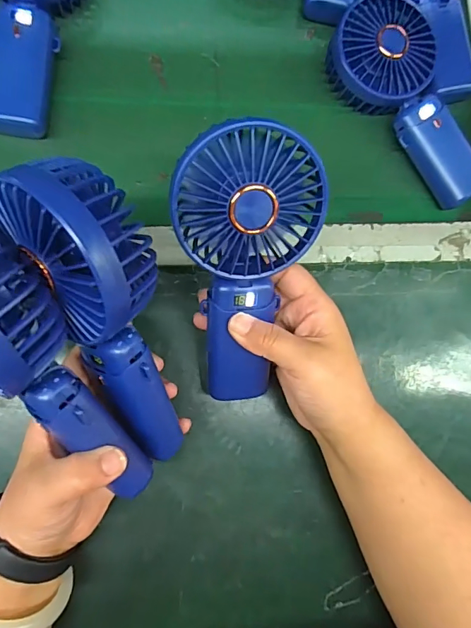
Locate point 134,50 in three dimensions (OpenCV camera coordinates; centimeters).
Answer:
(-8.5, -22.1, 36.5)

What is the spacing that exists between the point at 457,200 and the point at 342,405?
8.63 inches

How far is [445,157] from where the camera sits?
0.369 meters

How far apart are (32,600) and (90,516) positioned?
0.180 feet

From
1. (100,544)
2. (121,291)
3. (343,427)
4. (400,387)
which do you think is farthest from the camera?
(400,387)

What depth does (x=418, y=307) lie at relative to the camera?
0.364 meters

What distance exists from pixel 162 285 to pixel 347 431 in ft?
0.554

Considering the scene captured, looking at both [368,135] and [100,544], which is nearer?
[100,544]

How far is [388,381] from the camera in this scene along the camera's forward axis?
0.355 meters

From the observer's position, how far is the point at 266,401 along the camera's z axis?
13.61 inches

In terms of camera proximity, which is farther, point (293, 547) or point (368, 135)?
point (368, 135)

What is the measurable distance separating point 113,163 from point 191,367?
0.602 ft

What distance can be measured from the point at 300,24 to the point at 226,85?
0.090 meters

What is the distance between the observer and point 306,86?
38.6cm

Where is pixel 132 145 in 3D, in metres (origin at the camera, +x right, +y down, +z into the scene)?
(-0.087, -0.142, 0.368)

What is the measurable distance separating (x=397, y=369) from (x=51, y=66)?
0.364m

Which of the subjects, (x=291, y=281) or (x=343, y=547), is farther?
(x=343, y=547)

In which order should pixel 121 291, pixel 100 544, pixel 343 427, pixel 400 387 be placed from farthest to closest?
pixel 400 387 → pixel 100 544 → pixel 343 427 → pixel 121 291

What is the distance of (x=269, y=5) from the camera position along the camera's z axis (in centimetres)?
38.7

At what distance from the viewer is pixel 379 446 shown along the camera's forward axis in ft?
0.915

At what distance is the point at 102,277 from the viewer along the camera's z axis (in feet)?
0.601

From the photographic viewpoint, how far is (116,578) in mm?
319

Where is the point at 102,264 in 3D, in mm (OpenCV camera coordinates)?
(-55, -21, 182)
